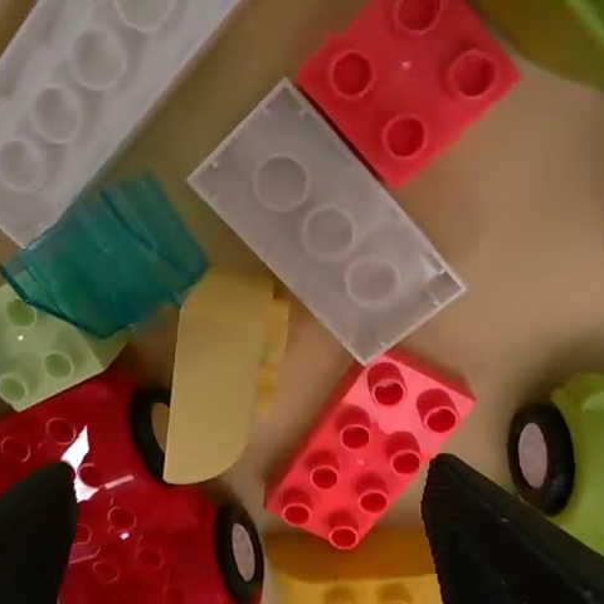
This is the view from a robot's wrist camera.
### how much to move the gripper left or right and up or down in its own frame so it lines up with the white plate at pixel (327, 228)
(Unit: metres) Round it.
right by 0.02 metres, up by 0.04 metres

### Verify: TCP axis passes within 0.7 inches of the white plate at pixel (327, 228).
no

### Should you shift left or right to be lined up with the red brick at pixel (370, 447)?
right

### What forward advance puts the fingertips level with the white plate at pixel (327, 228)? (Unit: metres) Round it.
roughly 0.04 metres

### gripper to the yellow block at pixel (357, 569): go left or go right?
right

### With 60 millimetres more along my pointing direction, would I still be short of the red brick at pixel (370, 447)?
no

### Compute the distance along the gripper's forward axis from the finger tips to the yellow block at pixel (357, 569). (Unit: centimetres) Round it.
roughly 3 centimetres

